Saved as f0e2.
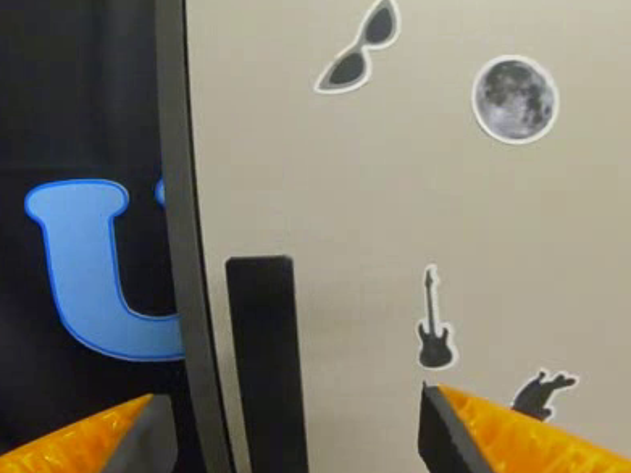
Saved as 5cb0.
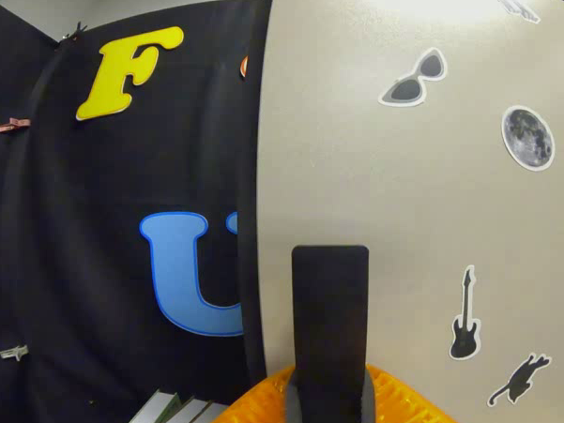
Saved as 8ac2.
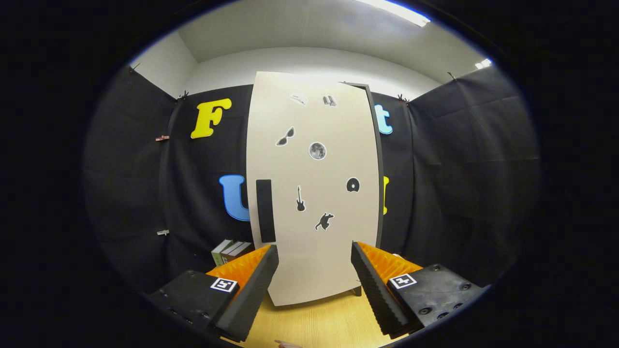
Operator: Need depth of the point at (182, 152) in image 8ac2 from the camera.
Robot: 67.8 centimetres
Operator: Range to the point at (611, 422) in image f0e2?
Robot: 25.3 centimetres
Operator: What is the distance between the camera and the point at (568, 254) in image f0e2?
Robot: 23.7 centimetres
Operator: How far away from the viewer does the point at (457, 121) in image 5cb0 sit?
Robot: 14.0 centimetres
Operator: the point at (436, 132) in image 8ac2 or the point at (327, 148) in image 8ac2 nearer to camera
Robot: The point at (327, 148) in image 8ac2
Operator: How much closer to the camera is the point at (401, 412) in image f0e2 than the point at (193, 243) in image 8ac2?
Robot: 38.6 centimetres
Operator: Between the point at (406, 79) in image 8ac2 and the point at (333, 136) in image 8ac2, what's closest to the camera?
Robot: The point at (333, 136) in image 8ac2
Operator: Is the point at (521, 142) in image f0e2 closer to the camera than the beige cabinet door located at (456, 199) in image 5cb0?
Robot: No
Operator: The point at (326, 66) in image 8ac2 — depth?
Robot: 92.0 centimetres
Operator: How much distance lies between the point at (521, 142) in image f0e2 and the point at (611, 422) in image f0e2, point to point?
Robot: 19.0 centimetres
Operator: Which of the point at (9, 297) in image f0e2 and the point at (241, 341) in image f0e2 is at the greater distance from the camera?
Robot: The point at (9, 297) in image f0e2
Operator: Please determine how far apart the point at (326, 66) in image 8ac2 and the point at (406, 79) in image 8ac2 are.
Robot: 83.3 centimetres
